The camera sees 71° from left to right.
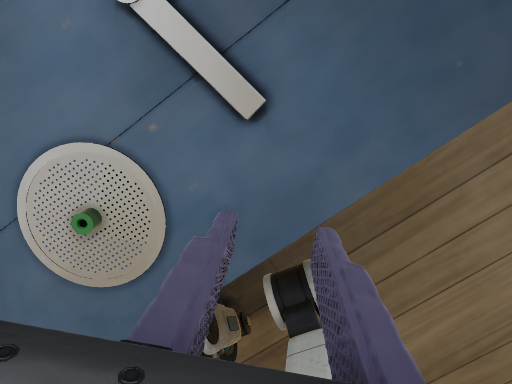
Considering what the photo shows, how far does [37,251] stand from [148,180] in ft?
0.391

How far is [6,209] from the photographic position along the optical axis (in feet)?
0.987

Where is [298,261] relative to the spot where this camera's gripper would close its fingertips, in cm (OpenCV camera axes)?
(12.7, 19.8, 95.3)

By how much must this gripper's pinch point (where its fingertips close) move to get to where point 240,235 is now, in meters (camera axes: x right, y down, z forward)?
(-0.023, 0.009, 0.088)

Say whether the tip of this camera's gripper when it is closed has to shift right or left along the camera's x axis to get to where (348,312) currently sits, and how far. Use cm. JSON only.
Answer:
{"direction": "right", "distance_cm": 2.0}

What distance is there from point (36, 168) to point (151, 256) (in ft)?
0.378

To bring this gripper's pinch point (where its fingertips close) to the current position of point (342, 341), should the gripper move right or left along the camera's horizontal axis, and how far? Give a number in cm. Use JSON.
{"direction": "right", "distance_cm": 1.7}

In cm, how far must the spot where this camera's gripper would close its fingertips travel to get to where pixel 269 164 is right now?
8.7

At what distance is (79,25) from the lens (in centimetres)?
26.2

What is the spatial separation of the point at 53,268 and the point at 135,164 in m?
0.121

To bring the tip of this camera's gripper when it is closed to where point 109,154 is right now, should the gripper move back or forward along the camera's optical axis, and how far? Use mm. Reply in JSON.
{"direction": "forward", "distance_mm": 75}

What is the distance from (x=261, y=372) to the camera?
0.237 feet

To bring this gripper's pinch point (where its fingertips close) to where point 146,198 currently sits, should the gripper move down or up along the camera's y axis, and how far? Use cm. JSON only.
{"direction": "up", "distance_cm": 2.1}

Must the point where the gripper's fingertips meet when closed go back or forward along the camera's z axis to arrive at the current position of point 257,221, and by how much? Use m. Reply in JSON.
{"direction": "forward", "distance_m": 0.084}

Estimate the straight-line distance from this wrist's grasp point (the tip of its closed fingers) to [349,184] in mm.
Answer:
101

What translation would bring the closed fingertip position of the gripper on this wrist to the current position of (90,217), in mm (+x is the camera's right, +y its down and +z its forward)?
(-140, -7, 75)

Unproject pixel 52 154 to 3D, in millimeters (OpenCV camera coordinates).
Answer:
(-161, -30, 284)

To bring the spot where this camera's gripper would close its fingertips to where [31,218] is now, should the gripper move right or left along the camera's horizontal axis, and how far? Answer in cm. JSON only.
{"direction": "left", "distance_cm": 19.8}

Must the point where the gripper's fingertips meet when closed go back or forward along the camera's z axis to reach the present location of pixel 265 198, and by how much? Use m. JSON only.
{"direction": "forward", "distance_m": 0.079}

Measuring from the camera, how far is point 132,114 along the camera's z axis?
10.84 inches
